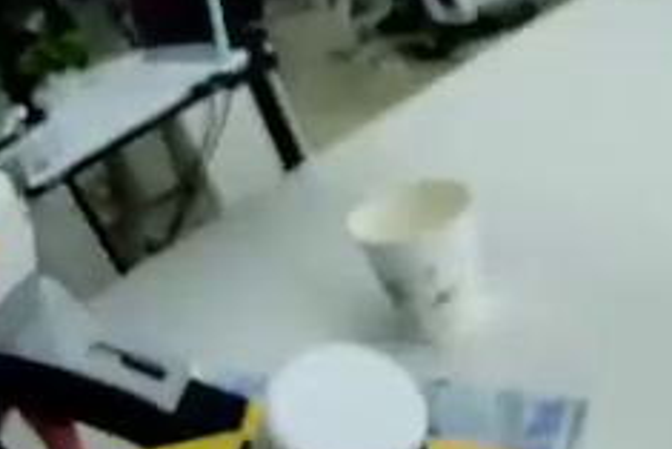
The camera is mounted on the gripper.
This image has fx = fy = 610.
Before I pick it up, is the cup at pixel column 413, row 258 wider than 9 centimetres?
A: No B: Yes
Answer:
A
Say the depth of the cup at pixel column 413, row 258.
A: 9.2 centimetres B: 17.1 centimetres C: 31.9 centimetres D: 59.3 centimetres
Answer:
C
How long is the cup at pixel column 413, row 258 at its longest point?
A: 9.1 centimetres B: 15.3 centimetres
Answer:
A
